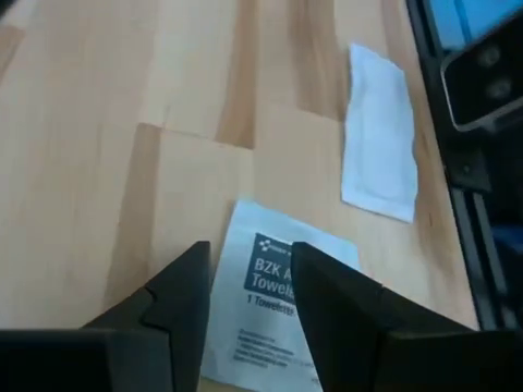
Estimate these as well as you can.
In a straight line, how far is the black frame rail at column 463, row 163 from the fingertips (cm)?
10.7 cm
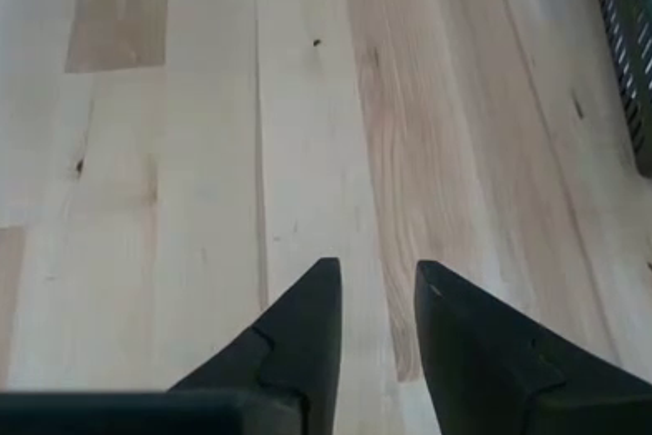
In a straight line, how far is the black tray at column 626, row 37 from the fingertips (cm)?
17.0 cm
